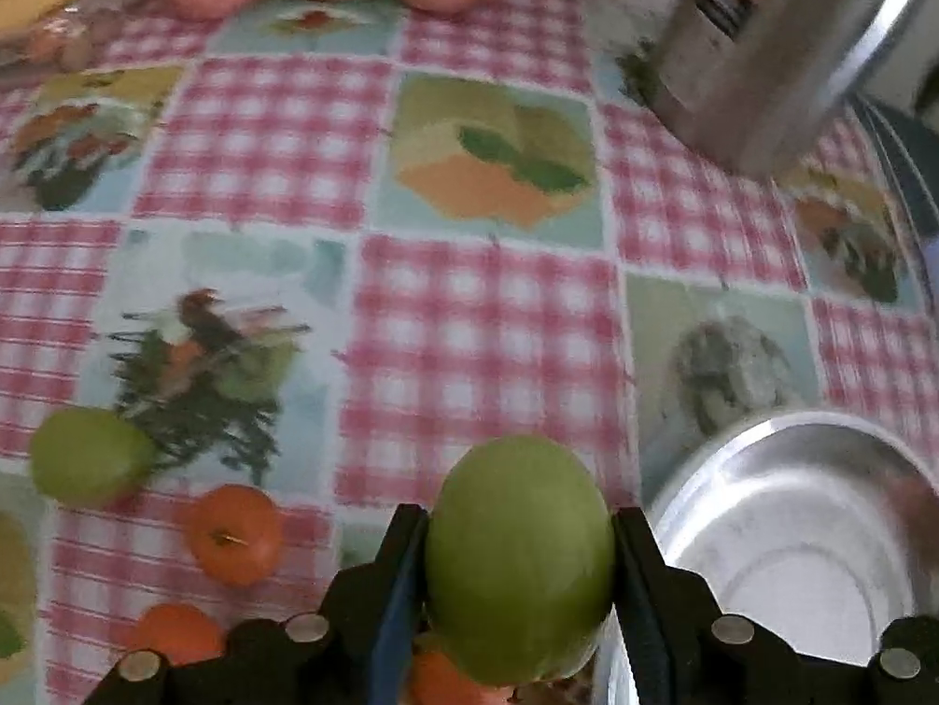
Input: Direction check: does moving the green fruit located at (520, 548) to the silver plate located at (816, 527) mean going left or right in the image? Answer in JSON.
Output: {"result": "right"}
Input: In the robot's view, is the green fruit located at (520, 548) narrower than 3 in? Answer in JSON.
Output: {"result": true}
